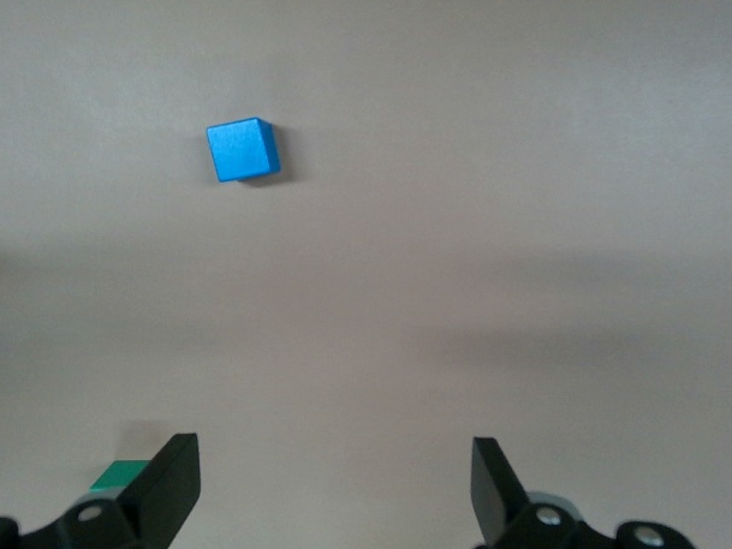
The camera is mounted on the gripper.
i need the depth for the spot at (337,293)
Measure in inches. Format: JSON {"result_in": 19}
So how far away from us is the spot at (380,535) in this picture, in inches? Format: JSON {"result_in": 22}
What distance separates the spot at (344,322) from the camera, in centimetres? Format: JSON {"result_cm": 50}
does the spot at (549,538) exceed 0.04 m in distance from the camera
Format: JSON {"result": true}
